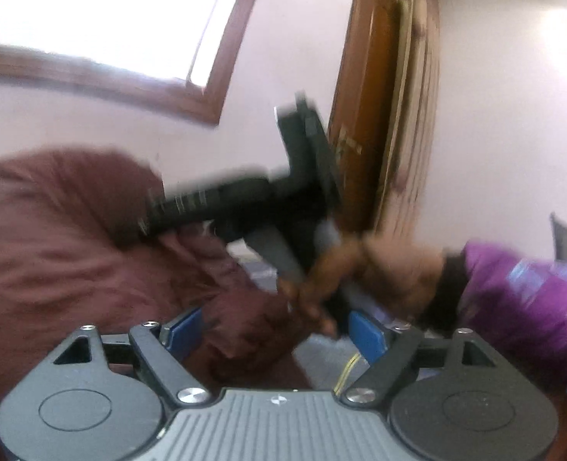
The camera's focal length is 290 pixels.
How far is pixel (498, 176) from me, looking through this camera?
[A] 337.7cm [B] 236.2cm [C] 165.2cm [D] 115.6cm
[D]
distance from camera to pixel (415, 82)?
[A] 206.2cm [B] 355.0cm [C] 119.8cm [D] 611.2cm
[C]
Taking 36cm as the threshold, is pixel (324, 168) beyond it from the camera?
[A] No [B] Yes
[A]
Camera distance of pixel (228, 96)?
[A] 14.5cm [B] 69.6cm [C] 41.3cm [D] 24.5cm
[B]
Give an estimate of the distance between pixel (227, 153) and pixel (324, 168).
[A] 132.6cm [B] 60.5cm [C] 27.6cm [D] 12.6cm
[B]
What's the depth of pixel (227, 153) in this frame?
[A] 39.7cm [B] 137.4cm [C] 255.8cm [D] 73.8cm
[D]
What is the distance between the camera and pixel (471, 147)?
[A] 125.2cm [B] 89.4cm [C] 63.8cm
[A]
